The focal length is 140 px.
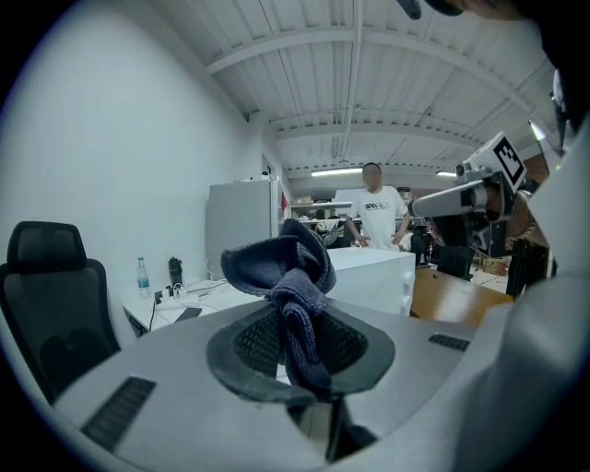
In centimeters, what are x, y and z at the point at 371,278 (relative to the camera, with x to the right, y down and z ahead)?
(18.9, 11.9, 31.0)

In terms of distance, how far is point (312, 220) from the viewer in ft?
11.695

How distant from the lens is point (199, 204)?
0.990 m

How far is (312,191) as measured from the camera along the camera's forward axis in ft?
13.820

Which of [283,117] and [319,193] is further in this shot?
[319,193]

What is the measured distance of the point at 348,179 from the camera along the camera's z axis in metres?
3.745

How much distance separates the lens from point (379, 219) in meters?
1.263

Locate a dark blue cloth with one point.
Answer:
(282, 268)

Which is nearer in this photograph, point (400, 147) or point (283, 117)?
point (283, 117)

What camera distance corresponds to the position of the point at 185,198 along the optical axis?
33.68 inches

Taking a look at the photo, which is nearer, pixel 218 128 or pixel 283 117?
pixel 218 128

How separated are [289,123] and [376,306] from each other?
263.9 centimetres

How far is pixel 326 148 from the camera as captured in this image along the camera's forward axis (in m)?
2.766

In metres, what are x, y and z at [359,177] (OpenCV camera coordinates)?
(1.851, -1.548, 3.668)

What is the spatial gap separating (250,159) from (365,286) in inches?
73.14

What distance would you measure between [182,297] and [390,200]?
1.778m

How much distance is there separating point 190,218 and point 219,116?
1118 millimetres

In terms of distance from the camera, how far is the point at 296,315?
0.254ft
